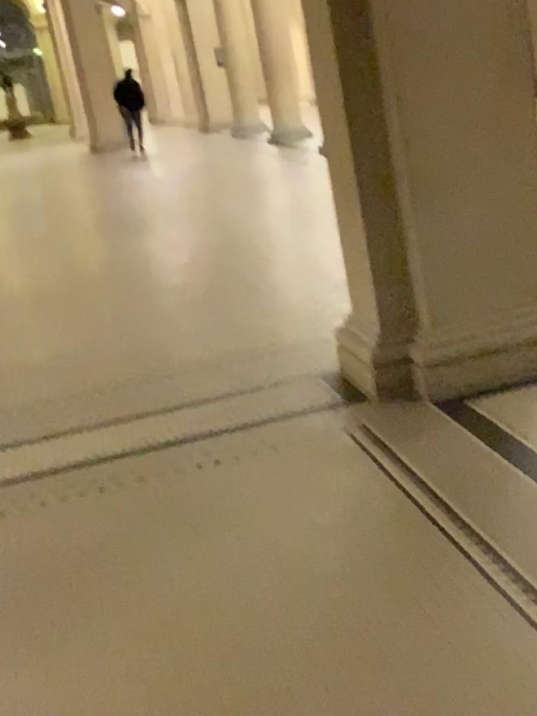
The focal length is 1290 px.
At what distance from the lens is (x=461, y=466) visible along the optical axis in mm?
4741

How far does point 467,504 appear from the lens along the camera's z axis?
14.3 feet

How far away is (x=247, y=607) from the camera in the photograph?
3.86 m

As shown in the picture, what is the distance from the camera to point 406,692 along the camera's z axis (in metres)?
3.16
